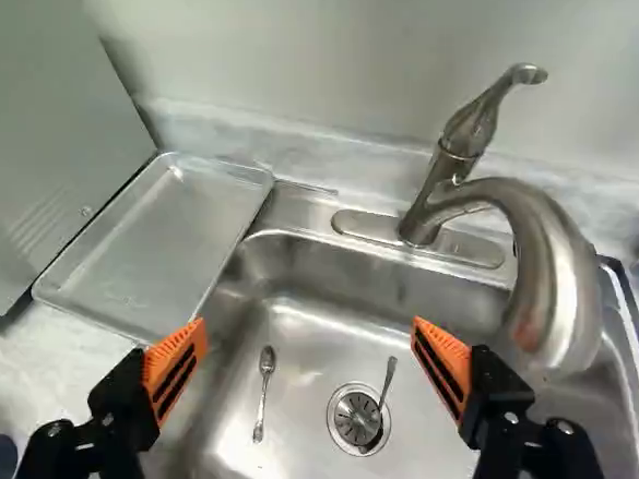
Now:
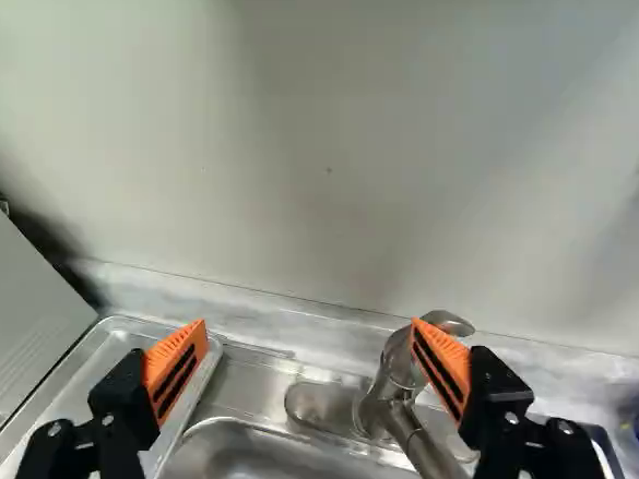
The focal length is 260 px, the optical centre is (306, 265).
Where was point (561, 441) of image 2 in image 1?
on the gripper
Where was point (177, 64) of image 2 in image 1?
out of view
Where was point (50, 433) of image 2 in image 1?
on the gripper
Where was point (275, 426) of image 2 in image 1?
[322, 238]
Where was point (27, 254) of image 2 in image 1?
[99, 57]
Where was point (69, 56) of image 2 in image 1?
out of view
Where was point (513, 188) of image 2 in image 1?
out of view
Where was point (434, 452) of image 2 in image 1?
[487, 178]
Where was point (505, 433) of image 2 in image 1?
on the gripper
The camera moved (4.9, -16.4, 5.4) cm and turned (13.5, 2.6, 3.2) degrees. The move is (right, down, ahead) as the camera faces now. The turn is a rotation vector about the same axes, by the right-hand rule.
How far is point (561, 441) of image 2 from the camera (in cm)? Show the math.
Match in image 1: it moves with the camera, so can't triangulate
Estimated depth: about 9.3 cm
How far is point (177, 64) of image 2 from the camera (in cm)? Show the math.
Match in image 1: out of view, so can't triangulate
Estimated depth: about 20.6 cm
